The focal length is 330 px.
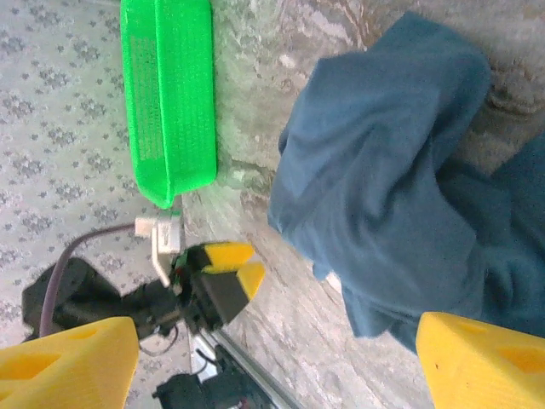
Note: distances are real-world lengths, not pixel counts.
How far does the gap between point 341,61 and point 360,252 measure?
0.332ft

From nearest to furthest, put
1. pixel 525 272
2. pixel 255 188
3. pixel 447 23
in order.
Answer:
pixel 525 272, pixel 447 23, pixel 255 188

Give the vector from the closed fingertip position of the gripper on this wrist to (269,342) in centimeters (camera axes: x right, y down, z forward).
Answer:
(-0.7, 17.6, 41.5)

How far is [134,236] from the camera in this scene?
0.777 m

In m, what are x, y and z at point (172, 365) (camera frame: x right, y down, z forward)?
(-0.266, 0.424, 0.870)

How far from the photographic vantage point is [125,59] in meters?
0.659

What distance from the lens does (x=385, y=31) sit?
0.250 metres

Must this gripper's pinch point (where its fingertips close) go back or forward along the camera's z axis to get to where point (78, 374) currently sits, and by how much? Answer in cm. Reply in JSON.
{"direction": "back", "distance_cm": 2.5}

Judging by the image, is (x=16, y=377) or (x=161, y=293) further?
(x=161, y=293)

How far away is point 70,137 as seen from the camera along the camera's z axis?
68.9 centimetres

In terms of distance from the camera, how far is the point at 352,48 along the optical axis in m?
0.303

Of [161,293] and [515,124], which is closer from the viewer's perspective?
[515,124]

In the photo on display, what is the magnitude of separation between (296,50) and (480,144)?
0.744 feet

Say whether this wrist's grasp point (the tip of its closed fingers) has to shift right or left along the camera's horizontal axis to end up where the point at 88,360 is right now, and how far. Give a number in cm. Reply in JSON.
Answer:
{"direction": "left", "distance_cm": 4.1}

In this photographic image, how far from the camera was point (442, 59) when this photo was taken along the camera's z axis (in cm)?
16.4

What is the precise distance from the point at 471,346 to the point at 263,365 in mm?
523

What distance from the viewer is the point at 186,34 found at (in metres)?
0.491

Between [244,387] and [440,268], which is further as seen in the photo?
[244,387]

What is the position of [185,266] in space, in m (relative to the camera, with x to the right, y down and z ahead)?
(-0.099, 0.069, 0.373)

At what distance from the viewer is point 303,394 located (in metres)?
0.446

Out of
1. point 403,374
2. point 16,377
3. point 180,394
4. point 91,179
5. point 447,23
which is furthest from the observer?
point 91,179

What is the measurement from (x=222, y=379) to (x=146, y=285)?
1.020ft

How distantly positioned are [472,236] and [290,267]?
28.7cm

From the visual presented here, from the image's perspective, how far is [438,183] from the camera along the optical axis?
0.216 meters

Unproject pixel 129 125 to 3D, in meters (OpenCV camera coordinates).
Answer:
(-0.303, -0.166, 0.692)

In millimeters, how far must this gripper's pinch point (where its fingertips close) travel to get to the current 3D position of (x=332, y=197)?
103

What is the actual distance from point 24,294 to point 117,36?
0.615 metres
